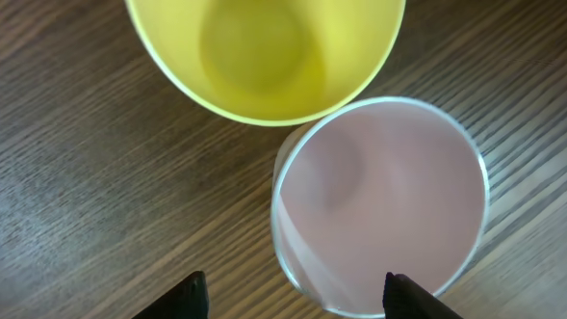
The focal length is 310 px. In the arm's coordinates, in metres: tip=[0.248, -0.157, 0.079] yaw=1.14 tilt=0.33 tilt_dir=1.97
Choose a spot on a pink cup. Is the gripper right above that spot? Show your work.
Pink cup: pixel (347, 191)
Where the gripper would land: (298, 274)
Offset right in the picture ≈ 0.047 m
Offset up in the picture ≈ 0.006 m
Picture right, in the arm's axes = (cos(yaw), sin(yaw)) = (cos(1.14), sin(1.14)) = (0.418, 0.909)
Picture up, in the arm's axes = (-sin(yaw), cos(yaw)) = (-0.909, 0.418)
Move = offset right × picture right + offset up × picture up = 0.047 × (0.418, 0.909) + 0.006 × (-0.909, 0.418) = (0.014, 0.045) m
Target = tip + move = (0.248, -0.157) + (0.014, 0.045) = (0.262, -0.112) m
Distance to move = √(0.014² + 0.045²) = 0.047 m
Lined up (within 0.02 m)? 0.047 ≥ 0.02, so no
